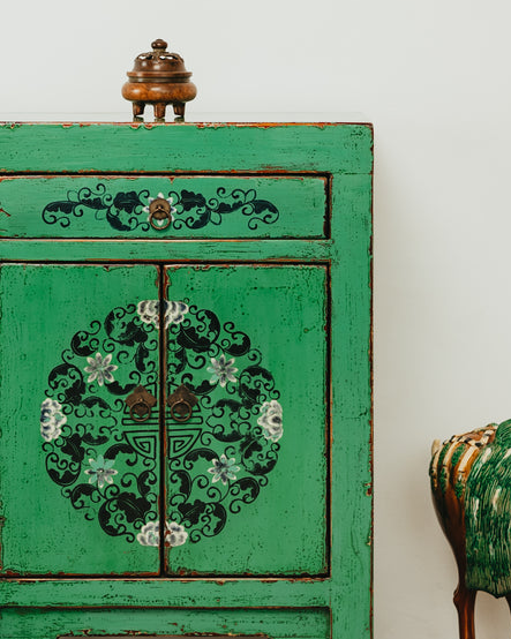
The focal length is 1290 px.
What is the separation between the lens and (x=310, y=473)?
274 cm

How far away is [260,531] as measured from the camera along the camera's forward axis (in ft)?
8.99

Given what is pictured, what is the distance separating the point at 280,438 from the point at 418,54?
1.11m

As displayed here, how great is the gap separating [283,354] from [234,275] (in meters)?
0.20

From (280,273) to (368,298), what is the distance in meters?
0.19

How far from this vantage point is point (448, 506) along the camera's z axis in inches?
119

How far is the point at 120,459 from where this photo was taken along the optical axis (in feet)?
8.97

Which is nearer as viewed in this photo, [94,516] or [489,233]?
[94,516]

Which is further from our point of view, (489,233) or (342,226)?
(489,233)

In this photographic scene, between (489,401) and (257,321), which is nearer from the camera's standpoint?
(257,321)

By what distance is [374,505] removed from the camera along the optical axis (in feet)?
10.8

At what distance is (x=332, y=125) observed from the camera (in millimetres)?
2700

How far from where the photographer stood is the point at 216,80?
3.27 metres

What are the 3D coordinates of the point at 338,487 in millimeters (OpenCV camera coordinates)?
(177, 357, 2728)

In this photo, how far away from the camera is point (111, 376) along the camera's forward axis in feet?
8.95

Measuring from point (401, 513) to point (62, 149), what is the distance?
1307mm

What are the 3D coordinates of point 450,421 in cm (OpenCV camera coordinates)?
(50, 26, 328)

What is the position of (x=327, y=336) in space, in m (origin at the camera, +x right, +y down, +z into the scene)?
(0.15, 0.04, 2.73)

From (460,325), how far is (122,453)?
3.31ft

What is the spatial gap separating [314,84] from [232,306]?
0.80 m

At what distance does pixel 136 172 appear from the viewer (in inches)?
106
